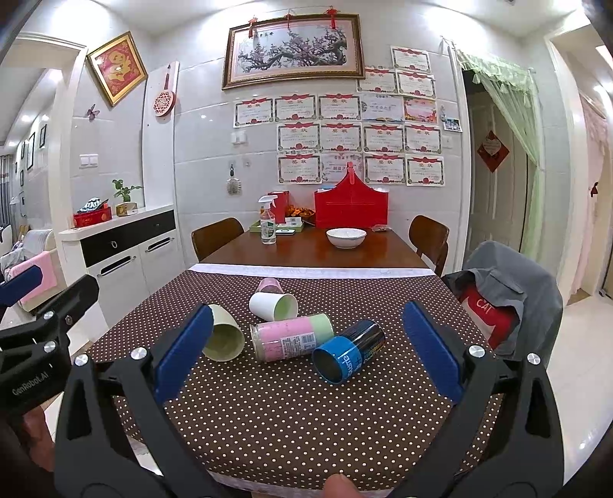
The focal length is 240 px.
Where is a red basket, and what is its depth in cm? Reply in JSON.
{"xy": [351, 207], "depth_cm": 129.6}
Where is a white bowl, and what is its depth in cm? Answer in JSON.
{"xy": [345, 238], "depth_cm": 93.4}
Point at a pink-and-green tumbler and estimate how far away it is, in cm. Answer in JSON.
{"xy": [294, 337], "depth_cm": 35.2}
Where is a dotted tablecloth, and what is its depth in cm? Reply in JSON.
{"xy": [290, 413], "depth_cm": 25.6}
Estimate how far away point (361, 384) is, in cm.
30.6
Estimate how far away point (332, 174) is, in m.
1.45
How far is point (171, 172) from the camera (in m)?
1.55
